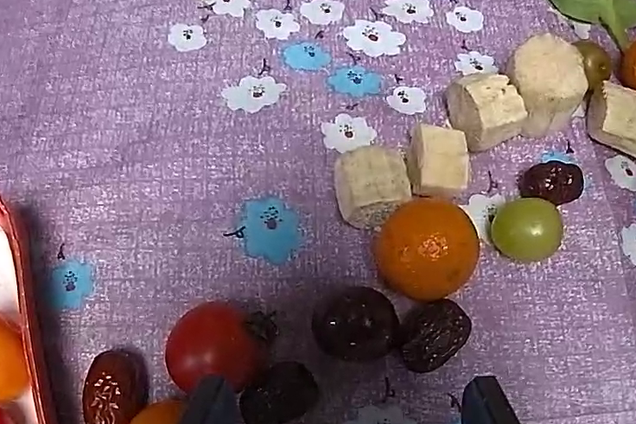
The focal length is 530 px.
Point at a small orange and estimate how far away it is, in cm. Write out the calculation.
Position in the image: (429, 242)
Edges: (389, 286), (464, 212)
Apparent span = √((464 - 389)² + (286 - 212)²) = 105 px
Physical span ≈ 3.5 cm
Depth = focal length · physical span / apparent span = 530 · 3.5 / 105 = 17.7 cm
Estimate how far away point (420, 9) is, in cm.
24.4
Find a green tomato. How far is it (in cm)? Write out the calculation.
Position in the image: (525, 230)
Edges: (526, 198), (526, 262)
Apparent span = 262 - 198 = 64 px
Physical span ≈ 2.3 cm
Depth = focal length · physical span / apparent span = 530 · 2.3 / 64 = 19.0 cm
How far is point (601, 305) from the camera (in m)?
0.195
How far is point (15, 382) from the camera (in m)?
0.157
